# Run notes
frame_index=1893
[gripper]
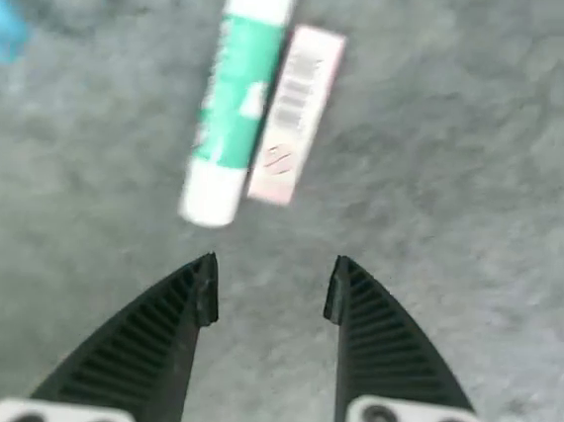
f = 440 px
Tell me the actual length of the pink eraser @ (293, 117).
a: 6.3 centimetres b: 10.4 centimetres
a
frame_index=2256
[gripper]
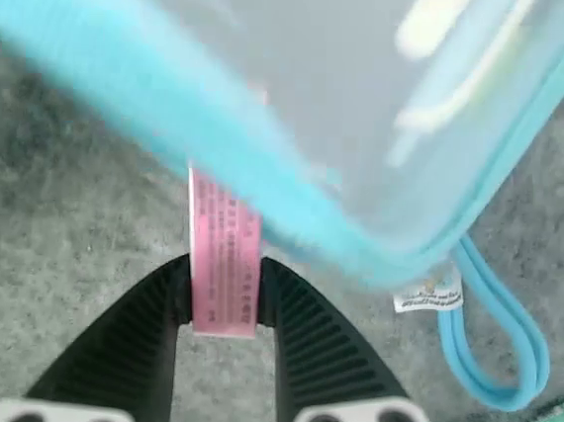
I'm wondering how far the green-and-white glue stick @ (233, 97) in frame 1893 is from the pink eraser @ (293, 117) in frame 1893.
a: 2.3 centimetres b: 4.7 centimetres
a
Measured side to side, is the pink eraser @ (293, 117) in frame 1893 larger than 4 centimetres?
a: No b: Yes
a
